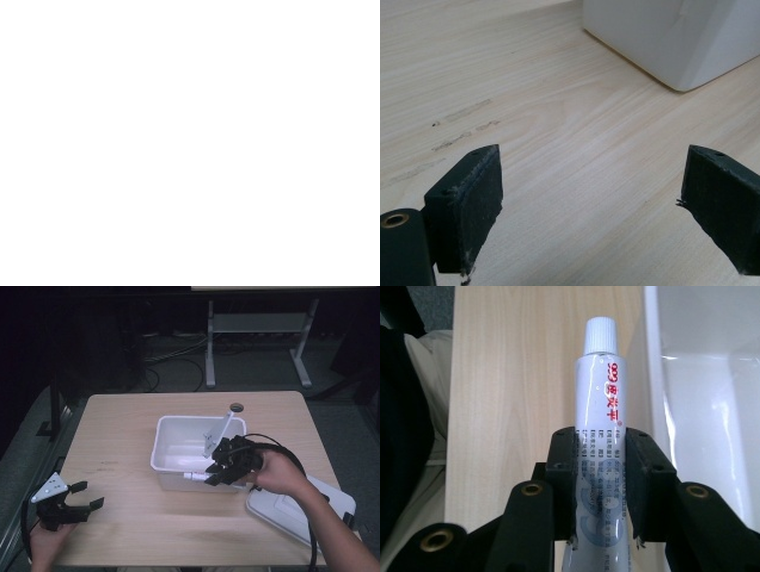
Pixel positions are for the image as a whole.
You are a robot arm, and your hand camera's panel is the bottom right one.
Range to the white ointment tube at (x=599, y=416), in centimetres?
9 centimetres
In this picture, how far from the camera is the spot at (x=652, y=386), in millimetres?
146 millimetres
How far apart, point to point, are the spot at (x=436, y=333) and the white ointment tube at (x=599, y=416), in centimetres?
40 centimetres
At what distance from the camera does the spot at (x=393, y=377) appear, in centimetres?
34 centimetres
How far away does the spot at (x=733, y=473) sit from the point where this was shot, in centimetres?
26 centimetres
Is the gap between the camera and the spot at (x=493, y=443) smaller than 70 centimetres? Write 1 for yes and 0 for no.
1
